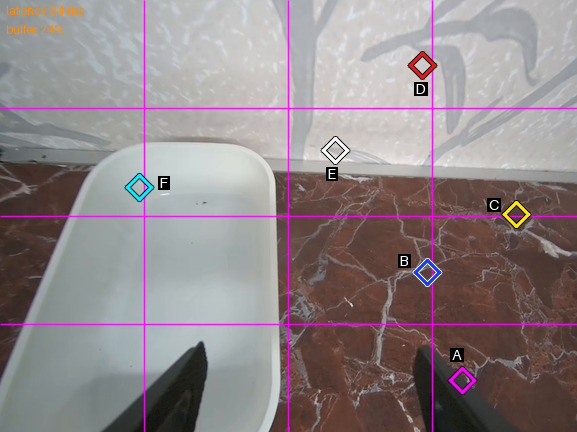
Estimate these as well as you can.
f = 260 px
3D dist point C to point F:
47.2 centimeters
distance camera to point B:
27.9 centimeters
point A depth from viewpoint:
7.1 centimeters
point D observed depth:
26.4 centimeters
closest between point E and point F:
Point F
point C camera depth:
32.4 centimeters
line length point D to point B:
21.4 centimeters
